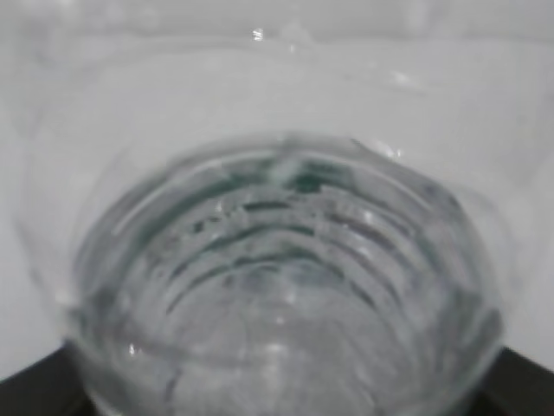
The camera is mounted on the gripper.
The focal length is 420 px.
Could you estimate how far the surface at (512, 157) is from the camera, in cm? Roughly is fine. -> Its depth is about 25 cm.
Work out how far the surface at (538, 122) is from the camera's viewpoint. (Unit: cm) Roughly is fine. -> I'd estimate 27 cm.
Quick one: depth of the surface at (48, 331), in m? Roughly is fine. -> That's 0.16 m.
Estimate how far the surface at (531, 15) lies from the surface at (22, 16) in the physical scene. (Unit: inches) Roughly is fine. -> 18 in or so.
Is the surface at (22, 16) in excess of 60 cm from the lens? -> No.
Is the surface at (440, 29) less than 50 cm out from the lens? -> Yes.
